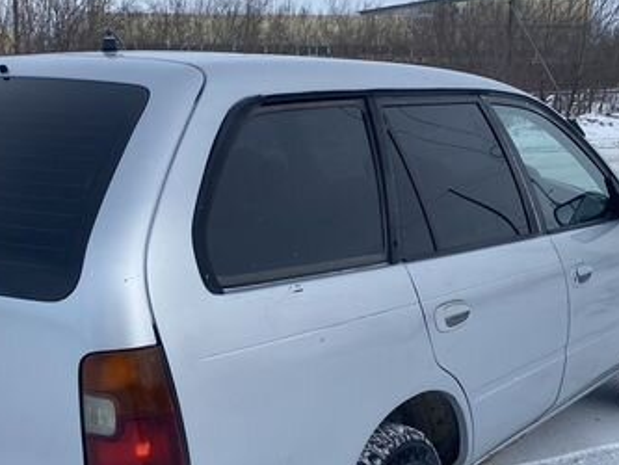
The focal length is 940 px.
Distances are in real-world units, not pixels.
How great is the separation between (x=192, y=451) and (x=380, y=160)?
1247 mm

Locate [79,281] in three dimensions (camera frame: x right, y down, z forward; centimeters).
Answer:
(-51, 11, 206)

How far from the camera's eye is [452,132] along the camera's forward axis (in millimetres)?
3460

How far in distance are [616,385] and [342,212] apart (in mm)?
3311

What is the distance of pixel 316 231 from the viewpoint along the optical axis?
2.63 m

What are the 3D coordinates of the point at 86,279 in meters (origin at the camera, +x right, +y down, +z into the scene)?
(-0.50, 0.10, 2.06)

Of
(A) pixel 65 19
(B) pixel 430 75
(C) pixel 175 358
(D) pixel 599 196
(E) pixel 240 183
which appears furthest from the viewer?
(A) pixel 65 19

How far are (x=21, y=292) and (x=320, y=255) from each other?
0.85 m

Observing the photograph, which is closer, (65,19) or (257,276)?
(257,276)

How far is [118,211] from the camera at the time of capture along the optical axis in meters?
2.15

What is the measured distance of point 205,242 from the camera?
2251 mm

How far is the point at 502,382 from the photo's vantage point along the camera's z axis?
3.40 m

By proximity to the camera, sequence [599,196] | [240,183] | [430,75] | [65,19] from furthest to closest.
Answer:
[65,19], [599,196], [430,75], [240,183]

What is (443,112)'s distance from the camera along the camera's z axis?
346 cm

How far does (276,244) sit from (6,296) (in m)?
0.71

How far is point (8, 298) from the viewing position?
2.11 m

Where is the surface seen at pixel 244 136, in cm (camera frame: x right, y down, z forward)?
(-18, -25, 252)

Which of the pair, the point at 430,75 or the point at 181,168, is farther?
the point at 430,75

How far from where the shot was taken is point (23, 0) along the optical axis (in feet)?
74.3

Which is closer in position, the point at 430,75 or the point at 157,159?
the point at 157,159

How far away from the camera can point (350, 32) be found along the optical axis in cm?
2949

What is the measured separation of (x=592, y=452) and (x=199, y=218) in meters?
3.00

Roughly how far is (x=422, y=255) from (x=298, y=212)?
0.55 m
